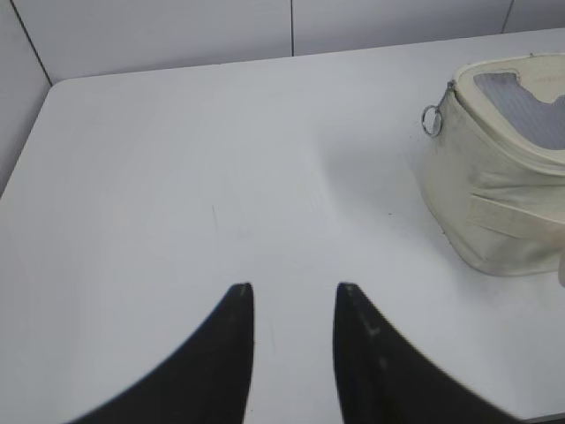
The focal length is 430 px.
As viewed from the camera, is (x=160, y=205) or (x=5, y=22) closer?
(x=160, y=205)

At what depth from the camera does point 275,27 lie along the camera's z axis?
70.6cm

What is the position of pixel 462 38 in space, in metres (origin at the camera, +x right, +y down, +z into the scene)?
(0.317, -0.281, 0.774)

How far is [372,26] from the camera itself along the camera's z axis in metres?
0.731

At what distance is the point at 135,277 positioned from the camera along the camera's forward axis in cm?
42.4

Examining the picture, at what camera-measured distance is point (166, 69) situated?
701mm

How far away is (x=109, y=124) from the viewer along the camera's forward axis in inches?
23.84

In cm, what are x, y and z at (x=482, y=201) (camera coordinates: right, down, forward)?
(16.1, 0.3, 35.3)

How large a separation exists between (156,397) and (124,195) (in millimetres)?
467

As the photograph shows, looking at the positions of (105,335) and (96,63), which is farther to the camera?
(96,63)

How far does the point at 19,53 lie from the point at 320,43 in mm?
457

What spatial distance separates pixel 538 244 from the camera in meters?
0.354

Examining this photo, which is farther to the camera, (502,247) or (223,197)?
(223,197)

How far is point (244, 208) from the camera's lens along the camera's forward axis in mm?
481

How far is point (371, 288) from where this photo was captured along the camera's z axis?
40.2 centimetres

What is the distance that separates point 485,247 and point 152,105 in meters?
0.477

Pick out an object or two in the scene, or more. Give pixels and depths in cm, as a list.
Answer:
- bag (494,194): 34.3 cm

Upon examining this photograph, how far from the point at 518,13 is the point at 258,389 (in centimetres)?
75.9
